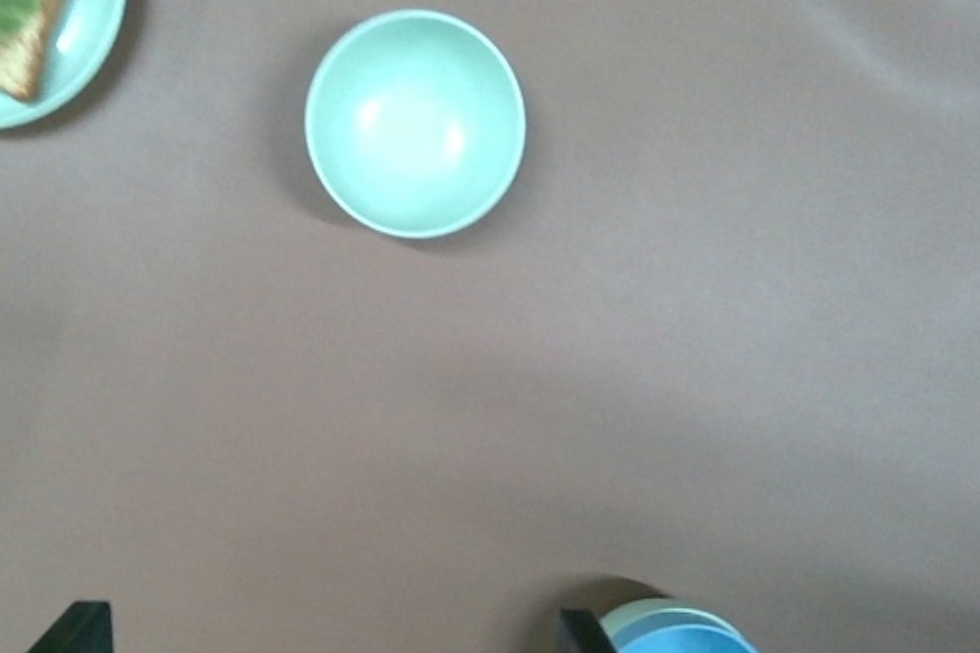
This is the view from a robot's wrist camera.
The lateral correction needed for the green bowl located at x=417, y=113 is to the right.
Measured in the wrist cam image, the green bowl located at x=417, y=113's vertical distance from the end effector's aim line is 0.20 m up.
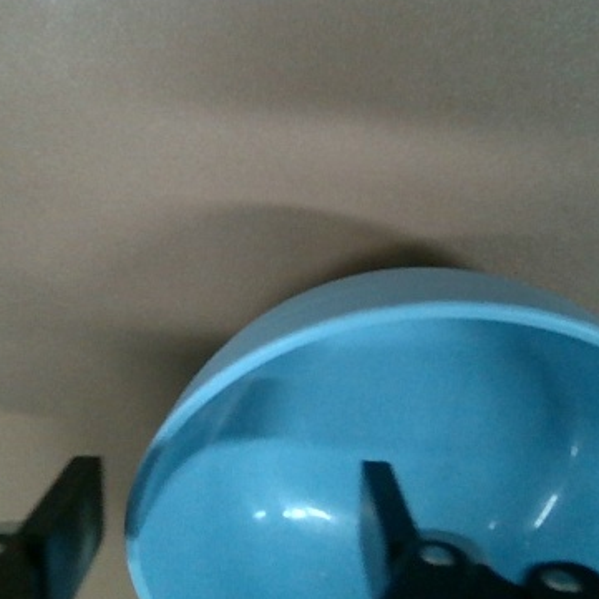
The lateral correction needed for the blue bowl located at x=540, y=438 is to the right.
